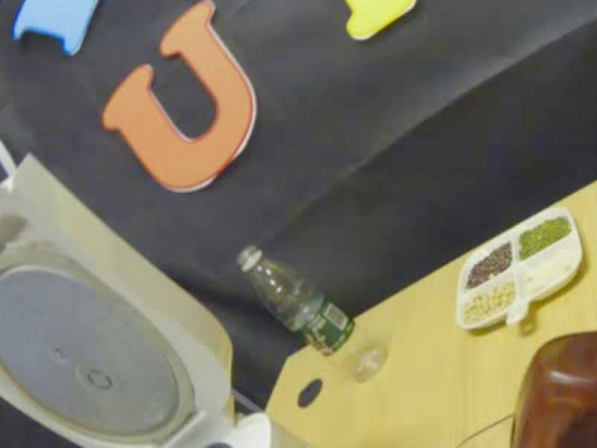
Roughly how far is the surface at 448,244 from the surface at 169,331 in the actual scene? 54.6 cm
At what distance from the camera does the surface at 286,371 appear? 85.0 cm
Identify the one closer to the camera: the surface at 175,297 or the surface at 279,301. The surface at 175,297
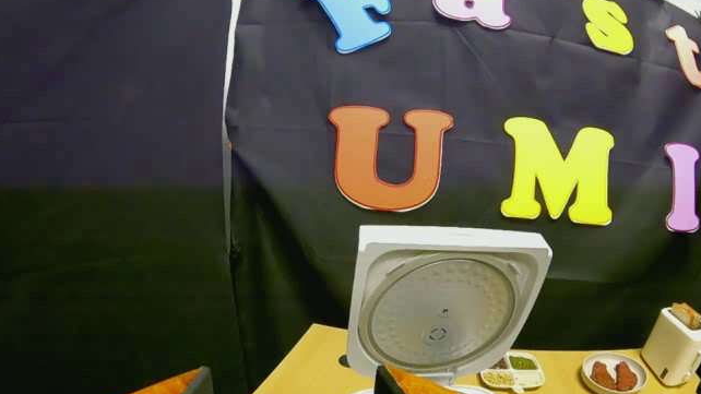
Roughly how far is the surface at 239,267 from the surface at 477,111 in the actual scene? 79.1 cm
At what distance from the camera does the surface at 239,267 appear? 91.5 cm
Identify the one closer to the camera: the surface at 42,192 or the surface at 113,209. The surface at 42,192
